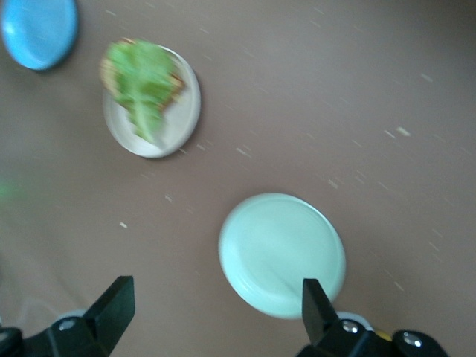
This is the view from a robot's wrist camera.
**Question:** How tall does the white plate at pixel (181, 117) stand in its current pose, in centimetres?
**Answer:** 2.2 centimeters

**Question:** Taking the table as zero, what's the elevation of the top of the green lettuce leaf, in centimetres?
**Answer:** 5.0 centimeters

